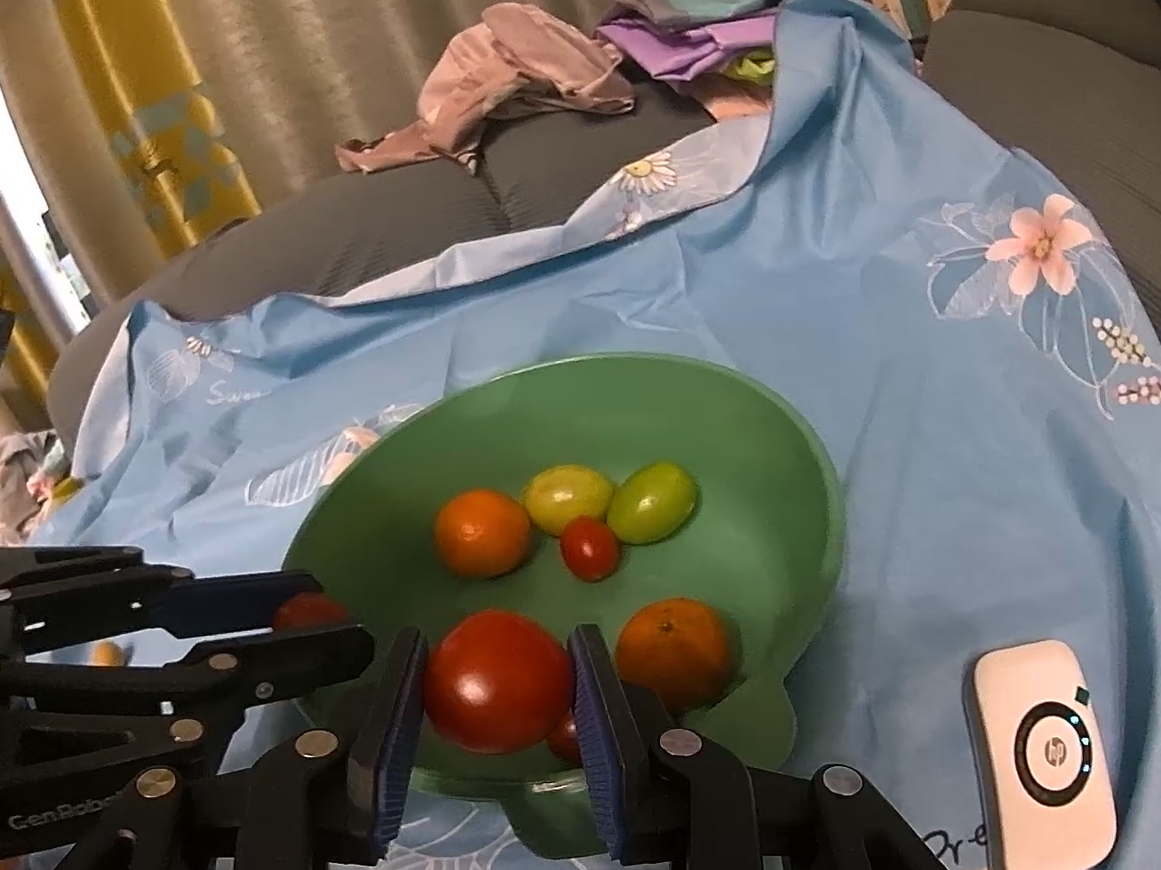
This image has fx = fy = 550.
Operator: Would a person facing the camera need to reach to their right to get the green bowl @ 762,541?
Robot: no
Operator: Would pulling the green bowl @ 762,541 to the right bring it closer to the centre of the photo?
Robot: no
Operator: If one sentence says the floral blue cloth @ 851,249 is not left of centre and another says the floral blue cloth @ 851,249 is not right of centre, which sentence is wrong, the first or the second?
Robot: the second
